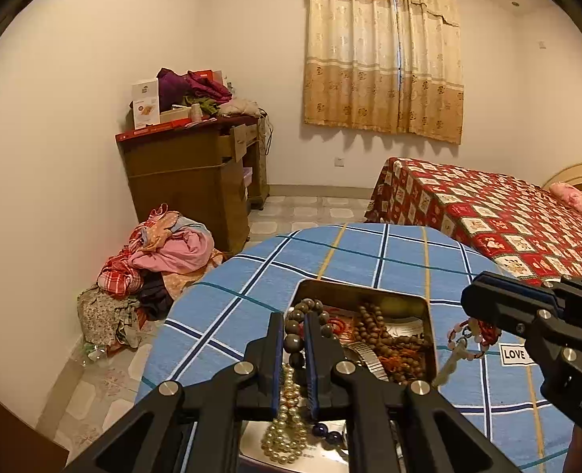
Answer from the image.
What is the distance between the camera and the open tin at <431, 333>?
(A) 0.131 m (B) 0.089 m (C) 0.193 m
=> (C) 0.193 m
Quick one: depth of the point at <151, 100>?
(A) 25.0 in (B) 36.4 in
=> (B) 36.4 in
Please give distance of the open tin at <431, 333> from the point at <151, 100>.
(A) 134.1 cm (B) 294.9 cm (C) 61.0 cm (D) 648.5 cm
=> (A) 134.1 cm
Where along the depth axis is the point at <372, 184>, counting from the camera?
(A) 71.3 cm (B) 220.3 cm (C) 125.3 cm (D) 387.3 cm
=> (B) 220.3 cm
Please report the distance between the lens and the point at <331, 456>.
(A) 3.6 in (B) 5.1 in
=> (B) 5.1 in
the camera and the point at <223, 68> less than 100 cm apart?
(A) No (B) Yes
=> (A) No
